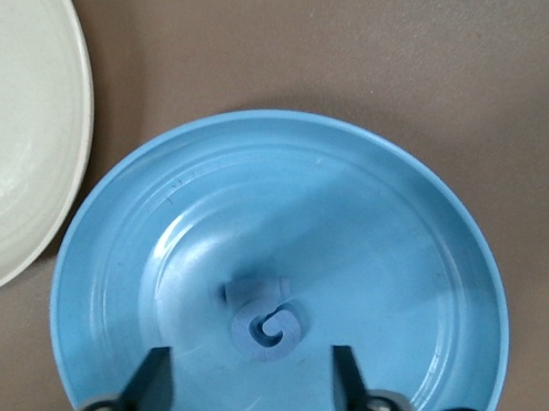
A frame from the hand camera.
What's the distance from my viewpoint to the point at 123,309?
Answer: 0.211 meters.
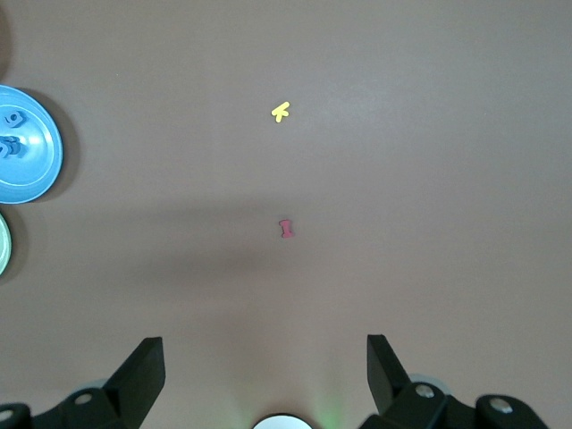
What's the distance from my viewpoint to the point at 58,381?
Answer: 0.697 meters.
